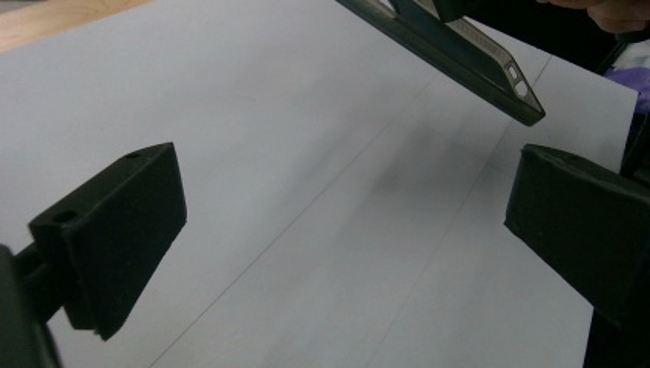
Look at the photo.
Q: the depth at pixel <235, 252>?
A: 8.5 inches
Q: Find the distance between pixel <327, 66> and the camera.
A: 13.7 inches
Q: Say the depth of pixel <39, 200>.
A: 8.5 inches
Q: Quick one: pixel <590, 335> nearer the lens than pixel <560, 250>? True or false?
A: False
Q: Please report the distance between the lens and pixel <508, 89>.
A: 7.7 inches
